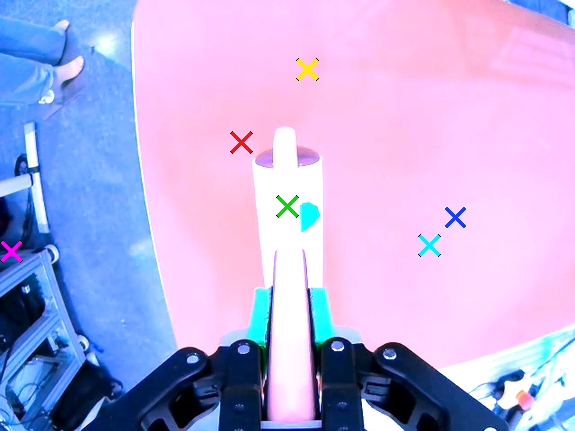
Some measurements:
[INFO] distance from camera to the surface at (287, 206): 15 centimetres
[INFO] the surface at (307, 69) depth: 35 centimetres
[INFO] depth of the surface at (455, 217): 40 centimetres
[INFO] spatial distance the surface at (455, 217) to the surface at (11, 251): 179 centimetres
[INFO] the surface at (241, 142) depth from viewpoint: 37 centimetres
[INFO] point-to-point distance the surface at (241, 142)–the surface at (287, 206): 24 centimetres
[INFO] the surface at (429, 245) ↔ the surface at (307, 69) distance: 27 centimetres
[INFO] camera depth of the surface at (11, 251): 120 centimetres
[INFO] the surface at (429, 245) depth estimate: 41 centimetres
